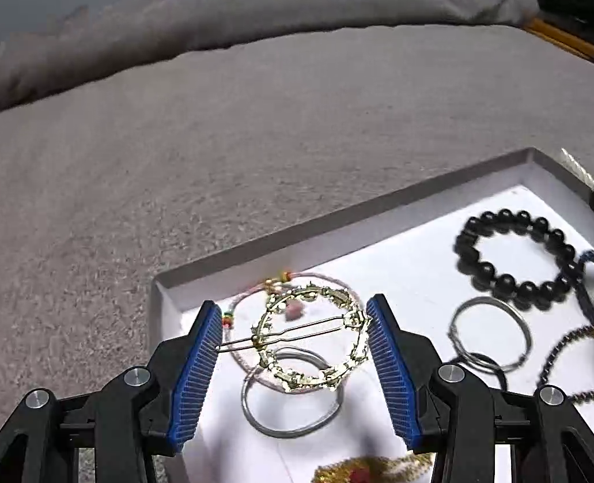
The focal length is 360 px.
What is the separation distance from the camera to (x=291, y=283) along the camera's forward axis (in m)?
0.208

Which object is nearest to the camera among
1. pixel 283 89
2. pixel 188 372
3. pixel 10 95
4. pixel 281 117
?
pixel 188 372

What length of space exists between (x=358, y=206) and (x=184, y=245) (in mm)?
121

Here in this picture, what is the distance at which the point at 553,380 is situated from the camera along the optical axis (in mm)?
142

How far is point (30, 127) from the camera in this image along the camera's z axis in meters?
0.430

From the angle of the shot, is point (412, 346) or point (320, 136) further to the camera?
point (320, 136)

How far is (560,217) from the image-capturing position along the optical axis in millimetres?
222

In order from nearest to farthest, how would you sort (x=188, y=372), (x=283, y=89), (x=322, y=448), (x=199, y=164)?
1. (x=188, y=372)
2. (x=322, y=448)
3. (x=199, y=164)
4. (x=283, y=89)

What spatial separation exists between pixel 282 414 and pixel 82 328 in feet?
0.445

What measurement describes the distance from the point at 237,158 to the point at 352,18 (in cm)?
50.0

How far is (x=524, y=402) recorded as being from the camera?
67 millimetres

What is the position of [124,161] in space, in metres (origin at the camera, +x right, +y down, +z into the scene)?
(-0.175, -0.079, 0.323)

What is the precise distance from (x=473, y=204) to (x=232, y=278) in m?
0.178

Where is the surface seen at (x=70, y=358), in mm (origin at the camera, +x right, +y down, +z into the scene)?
(-136, 73, 175)

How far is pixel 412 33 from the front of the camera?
1.921ft

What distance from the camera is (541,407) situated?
0.059 metres

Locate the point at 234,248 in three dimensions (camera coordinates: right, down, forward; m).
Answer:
(-0.034, 0.004, 0.189)

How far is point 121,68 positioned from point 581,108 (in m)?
0.765

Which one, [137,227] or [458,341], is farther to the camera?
[137,227]

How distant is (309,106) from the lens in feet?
1.225

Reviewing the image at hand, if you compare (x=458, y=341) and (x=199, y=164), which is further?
(x=199, y=164)

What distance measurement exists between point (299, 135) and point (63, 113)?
39.7 cm

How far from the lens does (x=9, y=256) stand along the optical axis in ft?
0.779
